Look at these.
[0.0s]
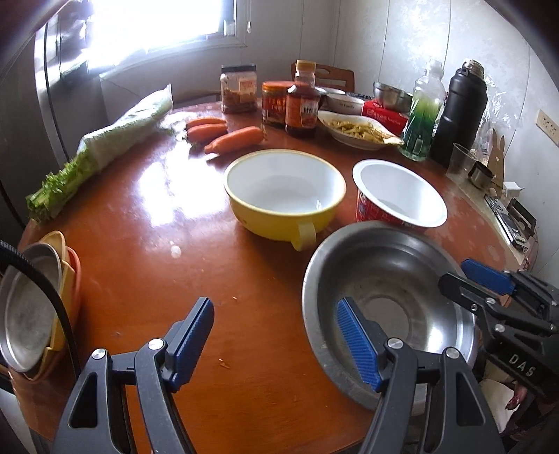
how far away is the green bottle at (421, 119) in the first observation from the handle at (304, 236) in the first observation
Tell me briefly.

I get 0.38 metres.

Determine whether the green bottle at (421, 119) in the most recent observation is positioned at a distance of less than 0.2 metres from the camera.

no

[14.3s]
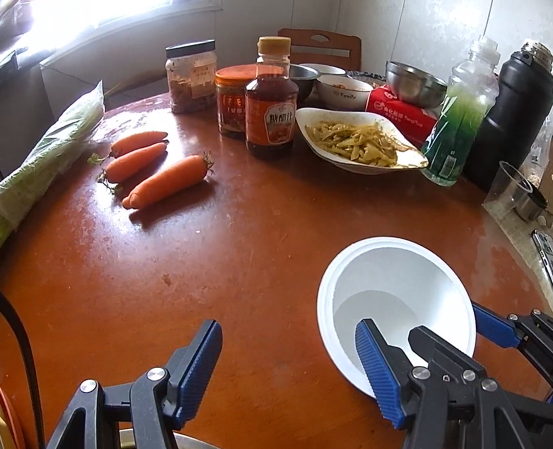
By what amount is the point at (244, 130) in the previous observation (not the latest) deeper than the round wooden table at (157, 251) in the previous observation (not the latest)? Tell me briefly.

0.12 metres behind.

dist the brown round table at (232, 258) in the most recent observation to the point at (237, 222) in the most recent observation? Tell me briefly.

Around 0.04 metres.

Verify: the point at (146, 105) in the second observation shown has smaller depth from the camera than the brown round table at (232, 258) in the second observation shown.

no

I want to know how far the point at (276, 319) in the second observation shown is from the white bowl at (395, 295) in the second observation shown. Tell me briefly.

0.10 metres

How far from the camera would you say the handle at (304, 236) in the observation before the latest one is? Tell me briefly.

I'd estimate 0.16 metres.

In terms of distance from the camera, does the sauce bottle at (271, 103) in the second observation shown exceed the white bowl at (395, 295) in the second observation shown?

yes

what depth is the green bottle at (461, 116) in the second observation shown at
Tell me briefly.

Maybe 0.23 metres.

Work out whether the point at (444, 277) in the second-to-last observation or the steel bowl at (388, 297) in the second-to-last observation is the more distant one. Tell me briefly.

The steel bowl at (388, 297) in the second-to-last observation, by depth.

